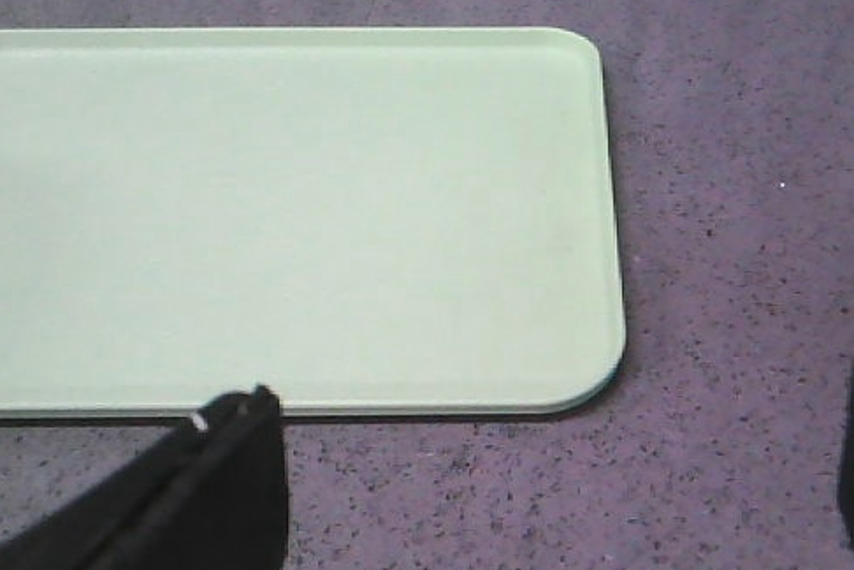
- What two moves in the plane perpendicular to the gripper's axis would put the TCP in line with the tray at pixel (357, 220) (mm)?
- left by 89 millimeters and down by 73 millimeters
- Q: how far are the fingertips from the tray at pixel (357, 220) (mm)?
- 294 millimeters
